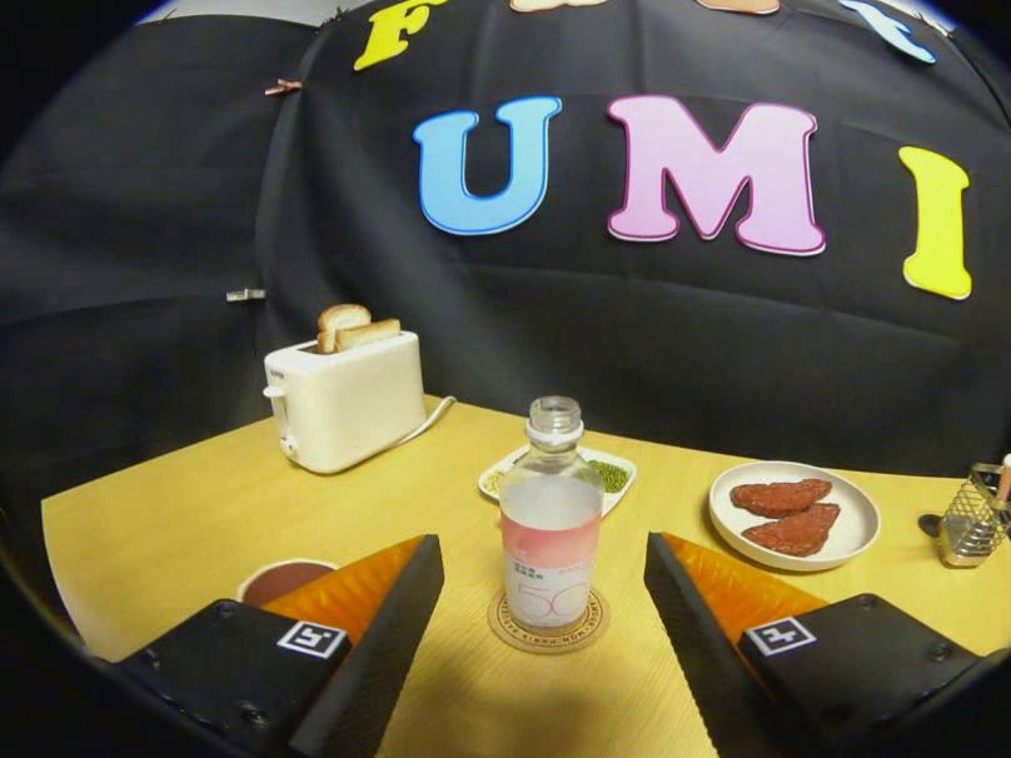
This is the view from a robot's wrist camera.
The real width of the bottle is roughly 5.3 cm.
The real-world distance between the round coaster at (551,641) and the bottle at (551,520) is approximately 12.8 cm.
